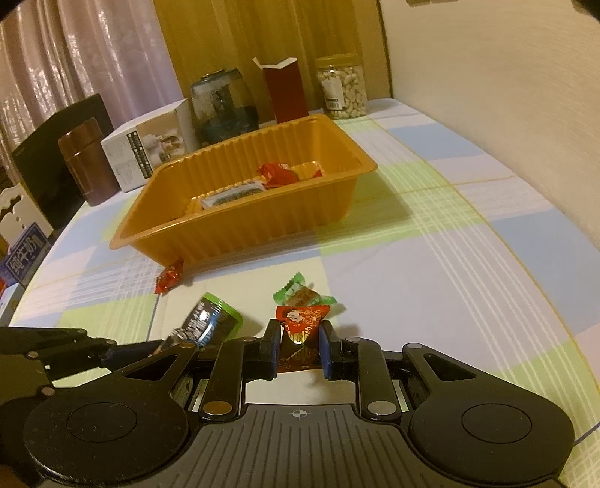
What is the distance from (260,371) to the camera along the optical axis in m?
0.088

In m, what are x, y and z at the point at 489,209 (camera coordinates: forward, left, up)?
(0.253, -0.206, 0.055)

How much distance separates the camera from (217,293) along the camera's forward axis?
0.827ft

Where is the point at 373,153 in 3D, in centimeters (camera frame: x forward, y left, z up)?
(39.2, -11.1, 15.9)

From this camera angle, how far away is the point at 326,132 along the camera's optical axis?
34.3 cm

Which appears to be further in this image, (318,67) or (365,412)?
(318,67)

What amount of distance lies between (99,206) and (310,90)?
56.7 centimetres

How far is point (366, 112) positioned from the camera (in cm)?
54.3

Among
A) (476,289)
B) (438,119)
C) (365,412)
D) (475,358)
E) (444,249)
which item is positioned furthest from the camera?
(438,119)

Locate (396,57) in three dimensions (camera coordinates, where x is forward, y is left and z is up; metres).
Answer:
(0.509, -0.227, 0.475)

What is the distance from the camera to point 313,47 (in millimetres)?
514

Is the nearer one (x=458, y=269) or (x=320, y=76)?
(x=458, y=269)

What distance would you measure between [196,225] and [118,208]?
0.360 meters

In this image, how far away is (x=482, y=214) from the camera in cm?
25.0

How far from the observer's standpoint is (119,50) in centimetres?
94.1

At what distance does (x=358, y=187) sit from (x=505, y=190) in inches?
7.49

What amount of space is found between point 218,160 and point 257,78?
1.032ft

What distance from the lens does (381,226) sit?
270 mm

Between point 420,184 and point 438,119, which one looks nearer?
point 420,184

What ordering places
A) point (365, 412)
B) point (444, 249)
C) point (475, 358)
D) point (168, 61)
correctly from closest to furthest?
point (365, 412) < point (475, 358) < point (444, 249) < point (168, 61)

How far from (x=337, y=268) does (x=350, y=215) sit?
0.255 ft

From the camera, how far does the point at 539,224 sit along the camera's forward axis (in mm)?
219

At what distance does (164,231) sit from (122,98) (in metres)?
1.507
